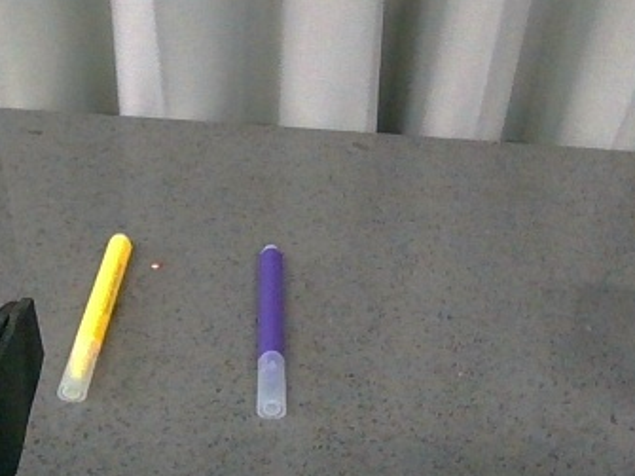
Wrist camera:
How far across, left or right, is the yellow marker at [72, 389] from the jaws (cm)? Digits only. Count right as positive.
-11.5
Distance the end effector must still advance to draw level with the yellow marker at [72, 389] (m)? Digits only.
0.217
